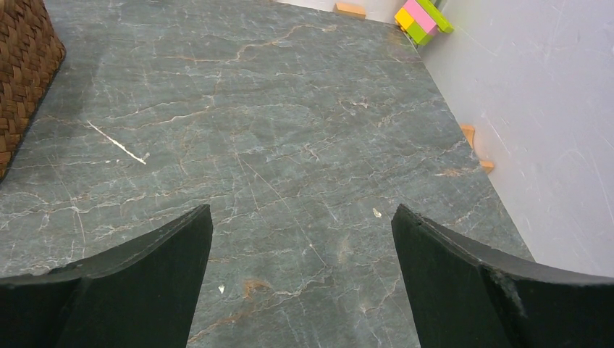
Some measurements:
Prompt: Can you see if the brown woven divided tray at [22, 65] is left of the fingertips? Return a boolean.
Response: True

Prompt: Determine the axial distance between the fingertips and the brown woven divided tray at [22, 65]. I need it in cm. A rough figure will do.
Response: Around 13cm.

